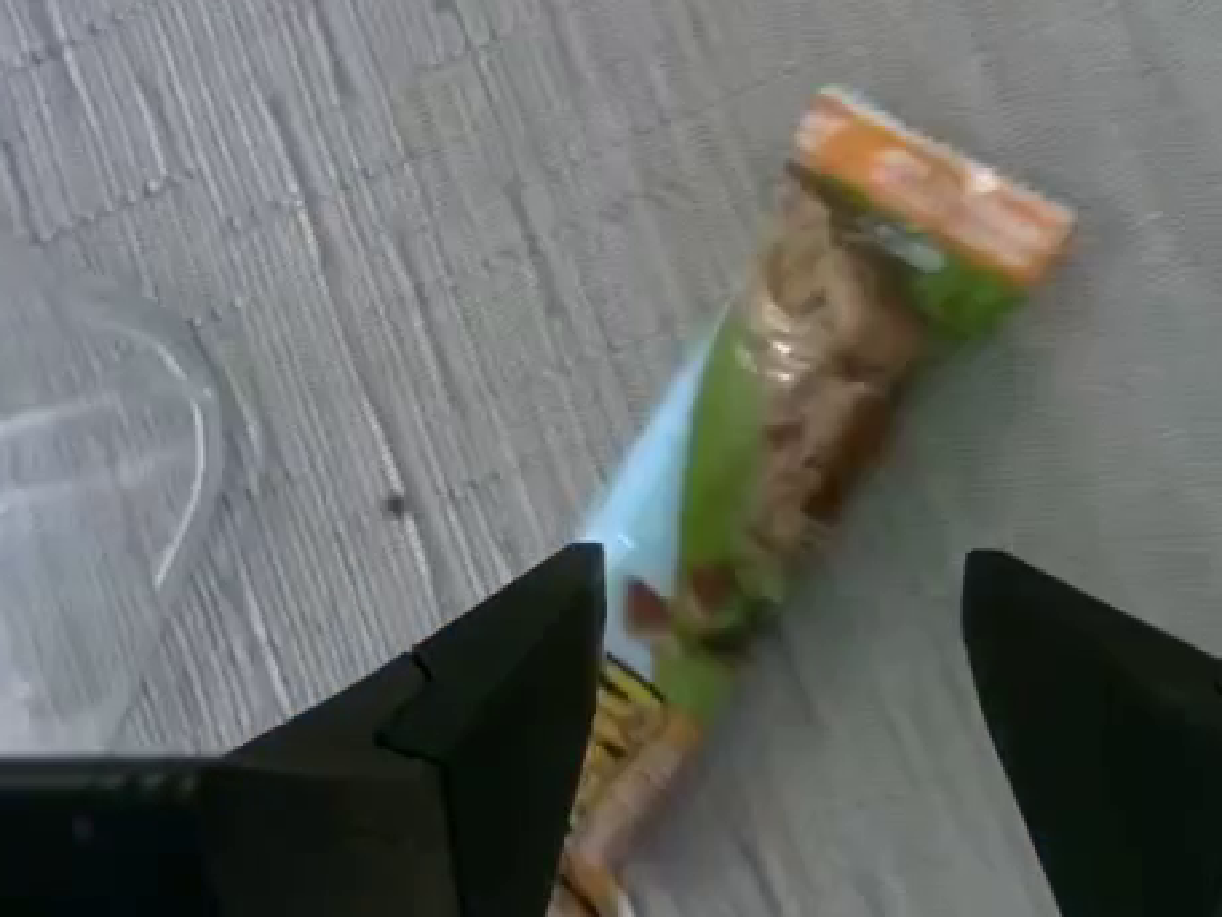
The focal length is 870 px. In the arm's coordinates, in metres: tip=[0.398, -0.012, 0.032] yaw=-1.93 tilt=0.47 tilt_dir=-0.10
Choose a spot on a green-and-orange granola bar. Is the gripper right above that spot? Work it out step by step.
Green-and-orange granola bar: at (827, 410)
Where the gripper would land: (805, 588)
Gap right in the picture: about 0.004 m
Gap up in the picture: about 0.024 m
Picture right, in the arm's axes = (cos(yaw), sin(yaw)) = (cos(-1.93), sin(-1.93)) = (-0.352, -0.936)
Picture up, in the arm's axes = (-sin(yaw), cos(yaw)) = (0.936, -0.352)
Move = gap right * picture right + gap up * picture up = 0.004 * (-0.352, -0.936) + 0.024 * (0.936, -0.352) = (0.021, -0.012) m
Goal = tip + move = (0.398, -0.012) + (0.021, -0.012) = (0.419, -0.024) m
Length of the move = sqrt(0.021^2 + (-0.012)^2) = 0.024 m
Lined up (within 0.02 m)? 0.024 >= 0.02, so no
